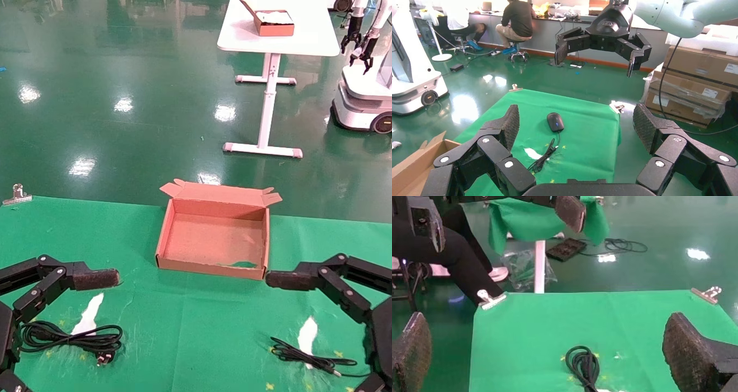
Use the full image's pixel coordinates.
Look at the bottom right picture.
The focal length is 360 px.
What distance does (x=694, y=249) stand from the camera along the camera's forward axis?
287.6cm

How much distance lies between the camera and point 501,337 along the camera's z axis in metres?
0.793

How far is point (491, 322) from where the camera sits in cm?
83.3

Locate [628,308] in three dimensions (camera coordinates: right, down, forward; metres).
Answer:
(0.155, 0.035, 0.921)

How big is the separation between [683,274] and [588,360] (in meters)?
1.972

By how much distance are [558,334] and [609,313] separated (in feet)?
0.510

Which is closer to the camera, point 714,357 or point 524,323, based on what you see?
point 714,357

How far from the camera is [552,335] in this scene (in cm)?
81.1

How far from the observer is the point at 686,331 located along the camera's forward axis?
0.136 meters

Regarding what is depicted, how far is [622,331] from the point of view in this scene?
2.760 ft

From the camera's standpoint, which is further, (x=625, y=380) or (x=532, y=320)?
(x=532, y=320)

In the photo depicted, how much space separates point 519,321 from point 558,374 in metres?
0.190

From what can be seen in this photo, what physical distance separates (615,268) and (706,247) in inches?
31.92

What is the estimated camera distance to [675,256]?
2.761 m

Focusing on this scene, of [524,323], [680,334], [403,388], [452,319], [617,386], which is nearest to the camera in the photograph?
[403,388]

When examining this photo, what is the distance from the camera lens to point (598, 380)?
70.4cm

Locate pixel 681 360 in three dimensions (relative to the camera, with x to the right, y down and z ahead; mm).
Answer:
(43, 25, 140)
